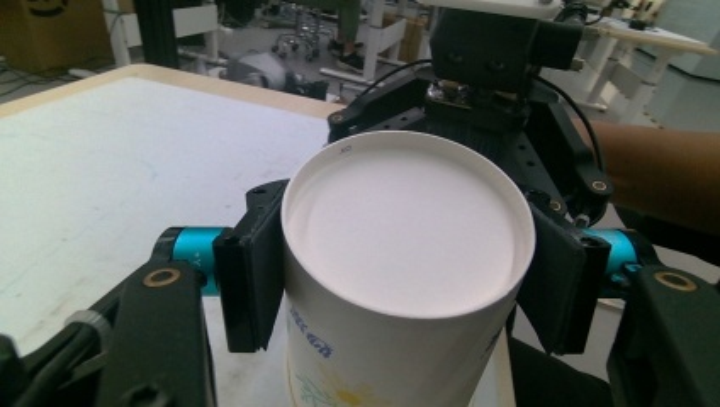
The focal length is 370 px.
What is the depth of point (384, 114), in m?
0.192
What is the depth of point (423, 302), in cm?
7.4
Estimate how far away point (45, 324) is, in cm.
20.7
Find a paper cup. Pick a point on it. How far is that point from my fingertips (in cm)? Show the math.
Where the fingertips would meet: pixel (391, 227), depth ≈ 11.4 cm
Paper cup: pixel (408, 219), depth ≈ 8.8 cm
Forward = object depth − fingertip depth = 8.8 − 11.4 = -2.6 cm
Right of the fingertips ≈ 0.2 cm
Down from the fingertips ≈ -0.3 cm
Straight-line distance = √(forward² + right² + down²) = √((-2.6)² + 0.2² + (-0.3)²) = 2.6 cm
